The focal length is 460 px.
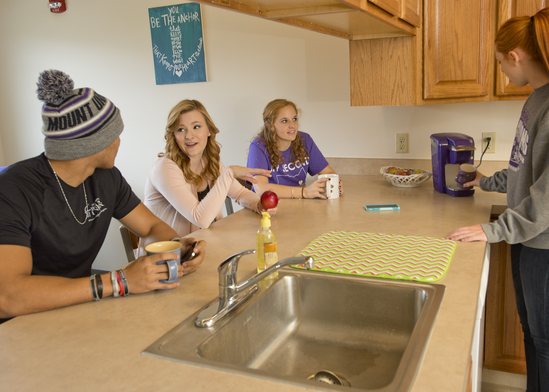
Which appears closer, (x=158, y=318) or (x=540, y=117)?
(x=158, y=318)

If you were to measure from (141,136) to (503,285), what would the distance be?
2704 mm

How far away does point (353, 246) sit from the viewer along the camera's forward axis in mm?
1502

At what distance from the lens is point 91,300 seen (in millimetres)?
1177

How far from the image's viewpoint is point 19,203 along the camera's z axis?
1.24 meters

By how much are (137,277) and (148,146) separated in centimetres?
252

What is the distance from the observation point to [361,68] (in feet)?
7.78

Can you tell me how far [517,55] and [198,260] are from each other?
4.04 feet

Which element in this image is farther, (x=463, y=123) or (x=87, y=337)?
(x=463, y=123)

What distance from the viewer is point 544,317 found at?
157cm

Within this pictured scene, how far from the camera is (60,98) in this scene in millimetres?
1226

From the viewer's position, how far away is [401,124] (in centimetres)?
270

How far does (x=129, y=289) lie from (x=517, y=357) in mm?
1837

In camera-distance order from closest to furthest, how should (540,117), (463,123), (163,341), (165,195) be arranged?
(163,341) < (540,117) < (165,195) < (463,123)

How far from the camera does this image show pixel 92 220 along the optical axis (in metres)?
1.46

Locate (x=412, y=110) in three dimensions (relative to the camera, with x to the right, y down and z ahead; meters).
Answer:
(0.82, -0.51, 2.66)

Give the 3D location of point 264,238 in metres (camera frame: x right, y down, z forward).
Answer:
(-0.03, 0.12, 1.29)

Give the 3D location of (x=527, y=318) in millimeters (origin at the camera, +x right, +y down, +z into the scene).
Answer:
(944, 459, 1673)

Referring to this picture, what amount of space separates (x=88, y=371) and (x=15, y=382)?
4.9 inches

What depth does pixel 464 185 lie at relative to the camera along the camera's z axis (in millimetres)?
2100

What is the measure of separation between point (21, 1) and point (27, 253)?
11.1 ft

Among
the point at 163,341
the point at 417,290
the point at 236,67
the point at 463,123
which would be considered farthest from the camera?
the point at 236,67

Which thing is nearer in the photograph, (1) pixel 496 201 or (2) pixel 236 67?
(1) pixel 496 201
